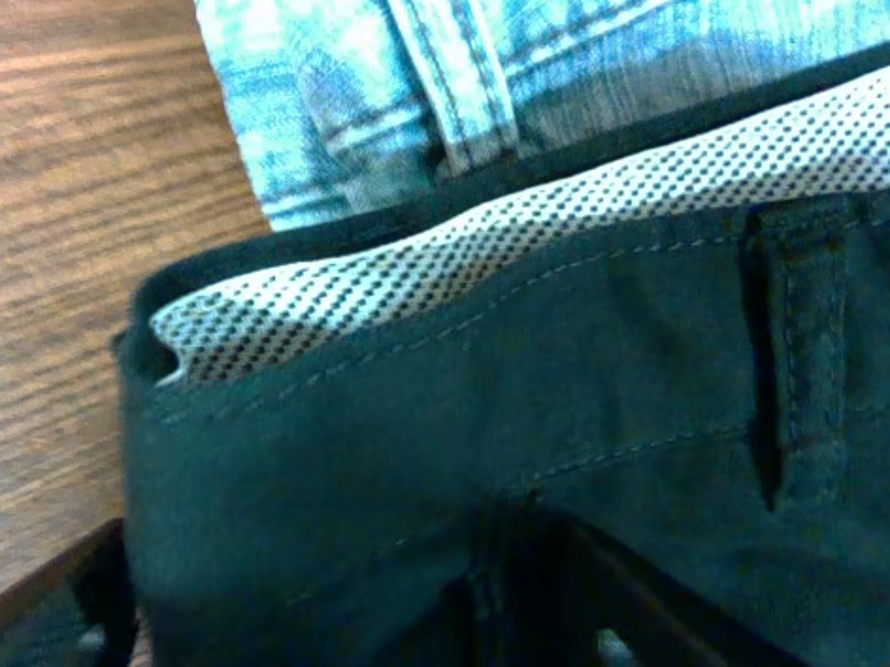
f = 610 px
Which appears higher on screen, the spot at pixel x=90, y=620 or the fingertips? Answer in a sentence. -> In the picture, the fingertips appear higher than the spot at pixel x=90, y=620.
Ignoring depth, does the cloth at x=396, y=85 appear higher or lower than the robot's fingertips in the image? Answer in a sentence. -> In the image, the cloth at x=396, y=85 appears higher than the robot's fingertips.
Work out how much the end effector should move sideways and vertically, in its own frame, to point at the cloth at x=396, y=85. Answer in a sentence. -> The sideways and vertical offset from the gripper's axis to the cloth at x=396, y=85 is 5mm to the right and 66mm up.
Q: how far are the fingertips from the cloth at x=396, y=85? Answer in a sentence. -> The distance separating the cloth at x=396, y=85 from the fingertips is 69mm.
